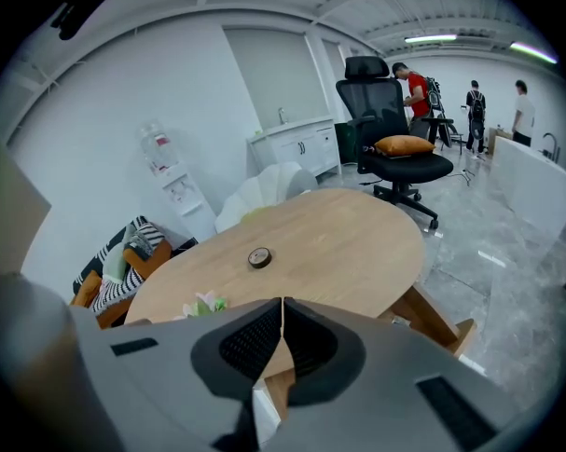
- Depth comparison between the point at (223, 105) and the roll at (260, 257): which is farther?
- The point at (223, 105)
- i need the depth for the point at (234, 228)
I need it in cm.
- 52.3 cm
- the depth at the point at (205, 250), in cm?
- 46.7 cm
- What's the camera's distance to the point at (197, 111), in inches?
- 42.1 in
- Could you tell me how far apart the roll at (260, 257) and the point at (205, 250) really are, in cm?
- 26.4 cm
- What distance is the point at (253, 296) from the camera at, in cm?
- 26.5 cm
